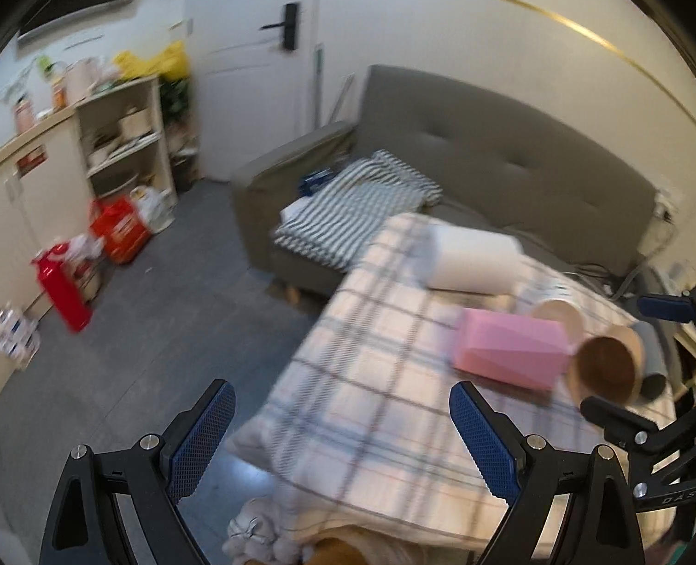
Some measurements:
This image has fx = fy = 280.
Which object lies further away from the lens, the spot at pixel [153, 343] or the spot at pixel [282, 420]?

The spot at pixel [153, 343]

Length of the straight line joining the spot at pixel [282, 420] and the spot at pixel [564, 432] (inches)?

About 10.2 inches

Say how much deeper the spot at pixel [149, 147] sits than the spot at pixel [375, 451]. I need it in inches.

About 39.7 inches

